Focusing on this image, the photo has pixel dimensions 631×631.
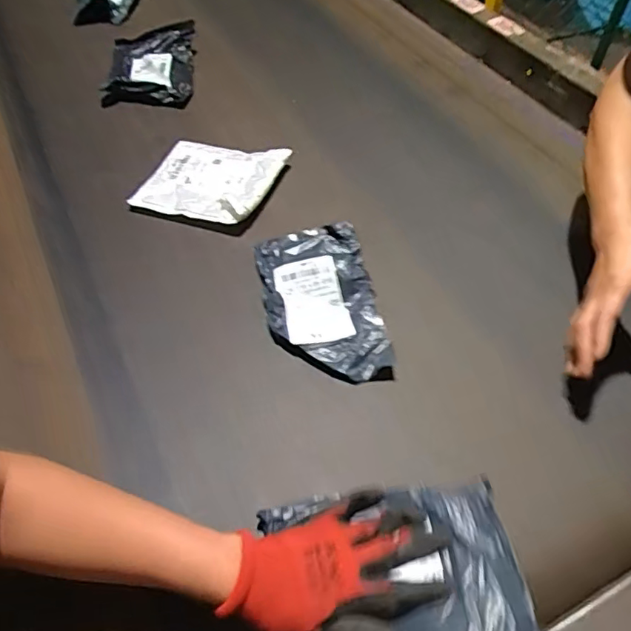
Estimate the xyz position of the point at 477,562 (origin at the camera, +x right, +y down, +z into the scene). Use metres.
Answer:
(0.133, 0.203, 0.453)

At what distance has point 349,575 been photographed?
451mm

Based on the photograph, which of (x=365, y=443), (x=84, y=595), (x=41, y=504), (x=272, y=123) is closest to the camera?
(x=41, y=504)

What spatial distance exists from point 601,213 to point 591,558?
0.375 meters

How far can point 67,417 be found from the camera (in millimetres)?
651

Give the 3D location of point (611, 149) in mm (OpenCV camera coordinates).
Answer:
(346, -193, 643)

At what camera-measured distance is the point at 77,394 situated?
0.659 metres

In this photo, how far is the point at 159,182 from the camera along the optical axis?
80.0 cm

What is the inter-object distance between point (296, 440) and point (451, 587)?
237mm

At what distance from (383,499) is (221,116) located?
82.9 centimetres

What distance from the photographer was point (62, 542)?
41.0 centimetres

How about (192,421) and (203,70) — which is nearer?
(192,421)

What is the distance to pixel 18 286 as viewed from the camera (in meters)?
0.699

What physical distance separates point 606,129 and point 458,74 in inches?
19.69

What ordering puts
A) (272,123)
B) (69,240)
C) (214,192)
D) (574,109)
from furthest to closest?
1. (272,123)
2. (574,109)
3. (214,192)
4. (69,240)

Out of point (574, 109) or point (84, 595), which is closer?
point (84, 595)

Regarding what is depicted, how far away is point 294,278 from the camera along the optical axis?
68.2 centimetres

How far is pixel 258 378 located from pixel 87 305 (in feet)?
0.744

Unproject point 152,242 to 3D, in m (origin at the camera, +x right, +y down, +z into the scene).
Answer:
(-0.225, -0.101, 0.762)

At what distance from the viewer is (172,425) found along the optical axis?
2.143ft

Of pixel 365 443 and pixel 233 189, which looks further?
pixel 233 189

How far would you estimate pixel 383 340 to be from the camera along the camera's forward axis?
0.627 meters

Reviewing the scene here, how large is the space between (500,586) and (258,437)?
298mm
